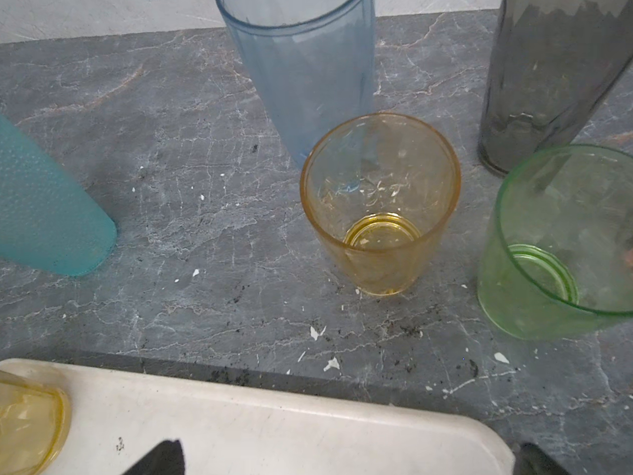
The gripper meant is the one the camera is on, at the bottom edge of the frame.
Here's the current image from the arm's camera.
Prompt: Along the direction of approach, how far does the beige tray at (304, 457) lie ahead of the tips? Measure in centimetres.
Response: 7

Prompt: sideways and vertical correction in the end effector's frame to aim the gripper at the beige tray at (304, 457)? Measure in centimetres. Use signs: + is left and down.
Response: [3, 10]

